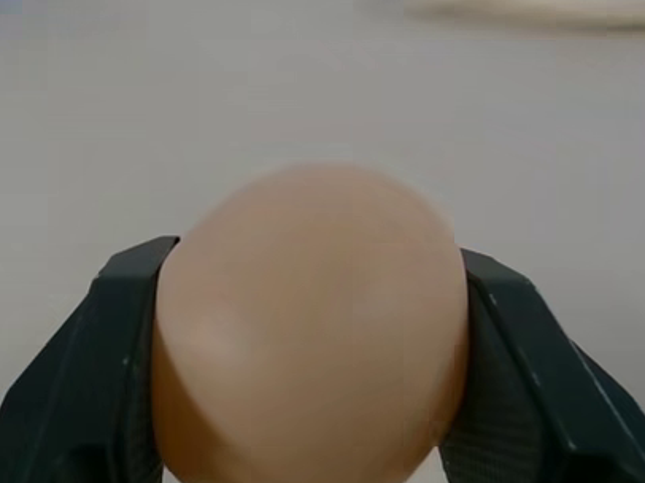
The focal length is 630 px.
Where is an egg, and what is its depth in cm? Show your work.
Location: (307, 345)
Edge pixels: (154, 346), (466, 346)
Span in pixels = 466 - 154 = 312 px
True span ≈ 3.6 cm
Depth = focal length * true span / span in pixels = 630 * 3.6 / 312 = 7.3 cm
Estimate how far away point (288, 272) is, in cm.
7.0
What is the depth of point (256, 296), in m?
0.07
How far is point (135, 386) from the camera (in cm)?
6.5
